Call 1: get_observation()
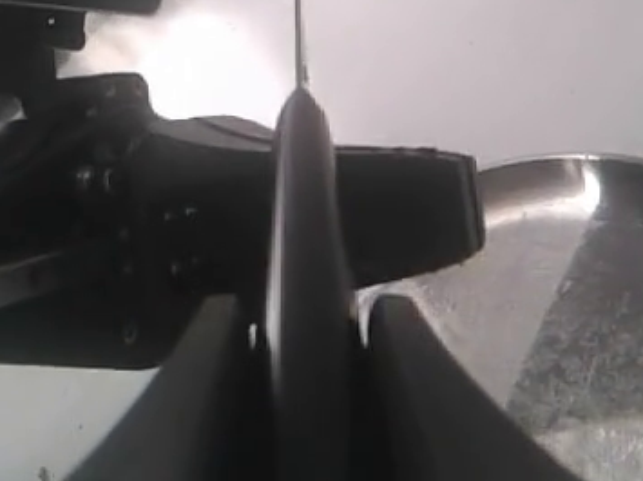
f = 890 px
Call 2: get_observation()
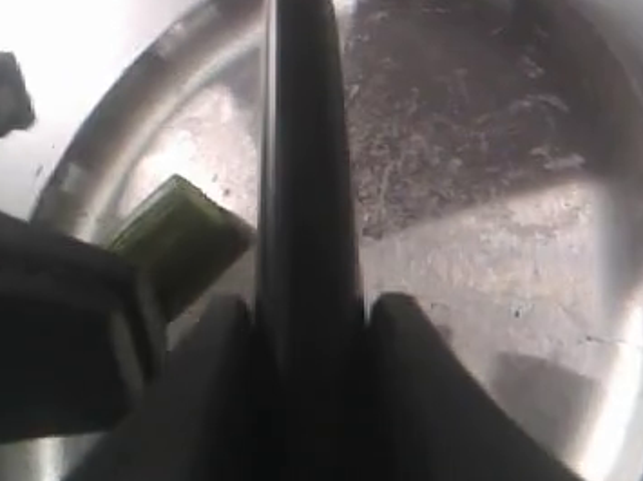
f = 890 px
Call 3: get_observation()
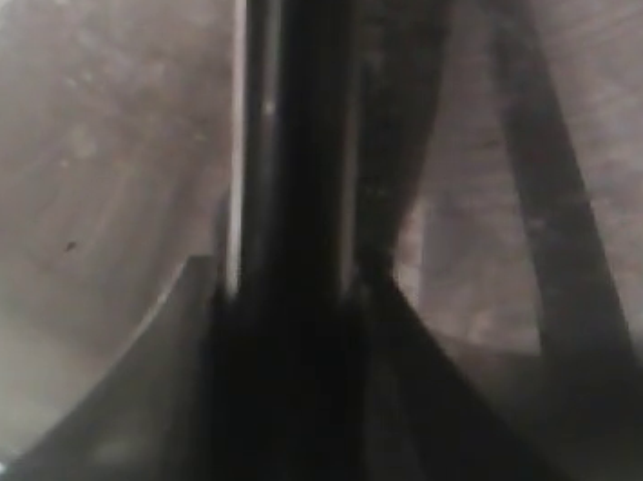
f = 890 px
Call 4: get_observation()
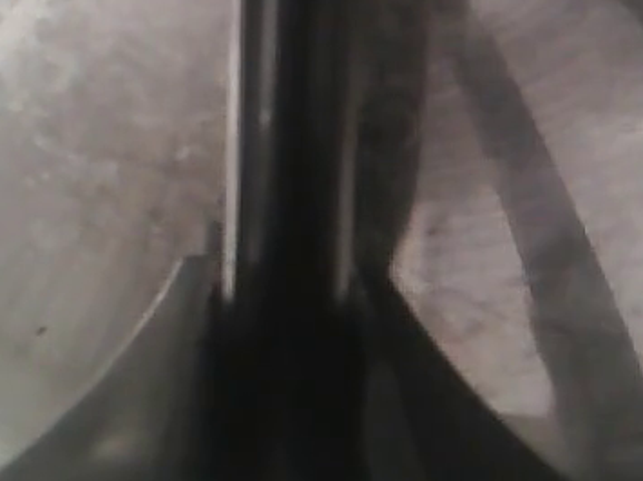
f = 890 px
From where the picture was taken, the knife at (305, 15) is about 10.1 cm away.
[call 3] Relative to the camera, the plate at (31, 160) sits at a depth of 13.3 cm.
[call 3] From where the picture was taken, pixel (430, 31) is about 10.9 cm away.
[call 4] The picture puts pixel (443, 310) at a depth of 13.4 cm.
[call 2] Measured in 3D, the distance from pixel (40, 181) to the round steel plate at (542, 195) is 23.7 cm.
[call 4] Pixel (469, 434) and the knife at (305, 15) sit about 4.9 cm from each other.
